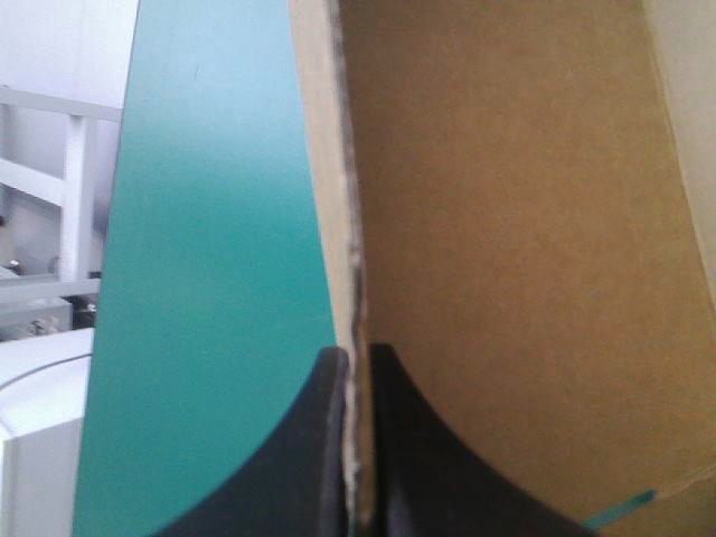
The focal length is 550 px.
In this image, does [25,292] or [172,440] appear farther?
[25,292]

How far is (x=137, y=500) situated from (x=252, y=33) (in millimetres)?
423

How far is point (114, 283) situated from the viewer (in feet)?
1.68

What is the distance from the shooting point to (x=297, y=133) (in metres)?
0.38

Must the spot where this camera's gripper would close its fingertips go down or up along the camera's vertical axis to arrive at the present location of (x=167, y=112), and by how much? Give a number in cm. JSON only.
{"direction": "up", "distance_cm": 13.7}

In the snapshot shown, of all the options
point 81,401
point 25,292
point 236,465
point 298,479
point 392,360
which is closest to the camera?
point 298,479

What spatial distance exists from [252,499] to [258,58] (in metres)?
0.37

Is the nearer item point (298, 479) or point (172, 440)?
point (298, 479)

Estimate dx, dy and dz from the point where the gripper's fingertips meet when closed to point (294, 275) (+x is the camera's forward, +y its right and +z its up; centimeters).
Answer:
(26.4, -4.2, 0.7)

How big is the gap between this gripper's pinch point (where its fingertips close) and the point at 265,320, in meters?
0.29

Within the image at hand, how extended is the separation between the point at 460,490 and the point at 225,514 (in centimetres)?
2.7

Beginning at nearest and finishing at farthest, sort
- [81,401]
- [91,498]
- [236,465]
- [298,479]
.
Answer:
[298,479], [236,465], [91,498], [81,401]

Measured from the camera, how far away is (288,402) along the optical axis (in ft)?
1.29

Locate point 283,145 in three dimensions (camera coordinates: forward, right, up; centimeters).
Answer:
(38.5, -4.9, 6.6)

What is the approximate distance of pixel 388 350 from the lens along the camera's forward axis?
4.46 inches

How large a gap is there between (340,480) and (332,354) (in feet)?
0.13

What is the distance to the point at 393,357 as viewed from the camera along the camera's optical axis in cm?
11.0

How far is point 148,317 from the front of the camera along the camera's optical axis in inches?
19.12

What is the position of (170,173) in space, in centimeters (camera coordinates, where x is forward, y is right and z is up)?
(45.8, -15.1, 5.5)

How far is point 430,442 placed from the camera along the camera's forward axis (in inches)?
3.11

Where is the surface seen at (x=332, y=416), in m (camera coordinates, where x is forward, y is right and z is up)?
(0.086, -0.003, -0.027)

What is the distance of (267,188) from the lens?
396mm

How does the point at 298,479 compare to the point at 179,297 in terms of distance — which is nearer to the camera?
the point at 298,479

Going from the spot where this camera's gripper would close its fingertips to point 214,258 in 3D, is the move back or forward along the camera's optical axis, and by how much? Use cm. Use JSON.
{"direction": "forward", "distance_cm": 31.2}

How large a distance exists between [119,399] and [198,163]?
24.4cm

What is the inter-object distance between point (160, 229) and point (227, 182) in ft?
0.30

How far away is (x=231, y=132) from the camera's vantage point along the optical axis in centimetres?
41.5
